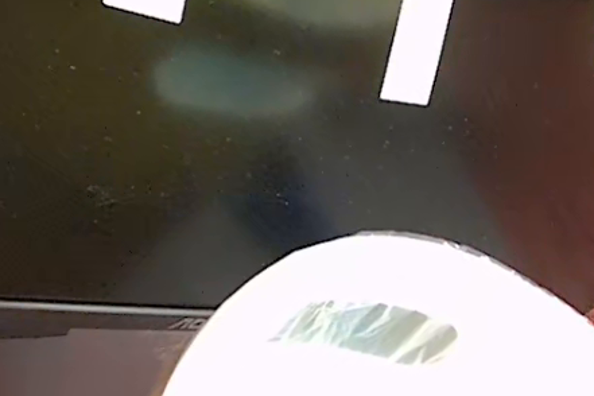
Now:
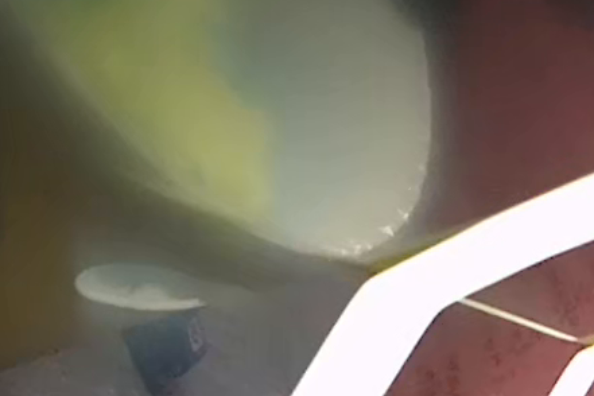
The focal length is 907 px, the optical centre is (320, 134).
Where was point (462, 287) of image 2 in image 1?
out of view
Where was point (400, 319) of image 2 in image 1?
out of view
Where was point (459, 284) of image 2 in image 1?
out of view
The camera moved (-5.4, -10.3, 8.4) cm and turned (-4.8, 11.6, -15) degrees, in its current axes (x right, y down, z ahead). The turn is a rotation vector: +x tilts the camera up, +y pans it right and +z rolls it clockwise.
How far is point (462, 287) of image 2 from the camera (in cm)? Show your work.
Match in image 1: out of view, so can't triangulate
Estimated depth ≈ 9.8 cm
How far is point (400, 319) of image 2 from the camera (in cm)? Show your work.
Match in image 1: out of view, so can't triangulate
Estimated depth ≈ 9.5 cm
